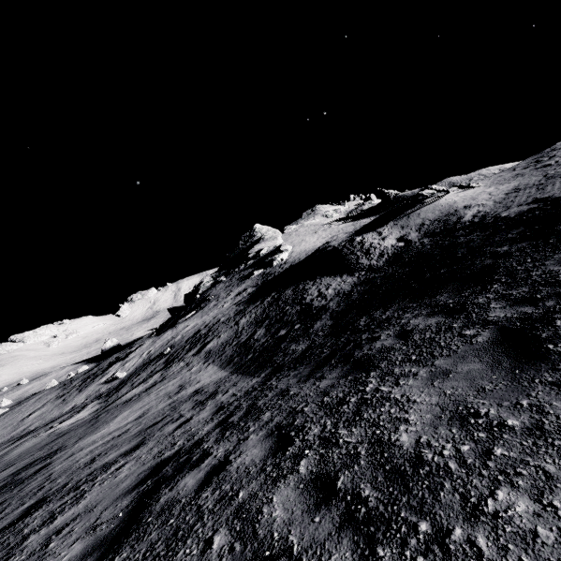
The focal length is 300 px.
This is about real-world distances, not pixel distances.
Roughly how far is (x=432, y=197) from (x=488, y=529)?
29268mm

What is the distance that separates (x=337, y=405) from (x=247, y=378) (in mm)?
6270

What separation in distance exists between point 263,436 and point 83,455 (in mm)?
7521

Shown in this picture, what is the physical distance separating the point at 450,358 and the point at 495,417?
5.10ft

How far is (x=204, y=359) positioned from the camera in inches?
701

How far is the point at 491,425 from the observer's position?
243cm

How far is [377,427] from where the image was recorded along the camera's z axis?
126 inches

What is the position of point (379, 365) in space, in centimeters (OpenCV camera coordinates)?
(164, 141, 499)

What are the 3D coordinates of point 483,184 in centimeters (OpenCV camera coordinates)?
(1640, -772, 2430)

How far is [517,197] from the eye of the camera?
1534 centimetres

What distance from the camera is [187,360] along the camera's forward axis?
19412 mm

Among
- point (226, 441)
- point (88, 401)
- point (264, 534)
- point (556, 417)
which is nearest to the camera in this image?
point (556, 417)

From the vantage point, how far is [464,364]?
11.9 ft

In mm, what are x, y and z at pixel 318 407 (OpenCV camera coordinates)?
(574, 1914, 4524)

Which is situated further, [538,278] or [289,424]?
[538,278]

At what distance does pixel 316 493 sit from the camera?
2.63 meters

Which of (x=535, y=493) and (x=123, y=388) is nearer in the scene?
(x=535, y=493)

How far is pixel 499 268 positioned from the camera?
698cm

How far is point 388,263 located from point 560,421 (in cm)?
1562

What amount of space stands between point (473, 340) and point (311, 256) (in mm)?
25169

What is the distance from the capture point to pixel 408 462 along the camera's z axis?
2.47 m

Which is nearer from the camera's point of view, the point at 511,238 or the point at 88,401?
the point at 511,238

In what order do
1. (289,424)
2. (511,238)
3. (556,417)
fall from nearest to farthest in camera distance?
(556,417) < (289,424) < (511,238)
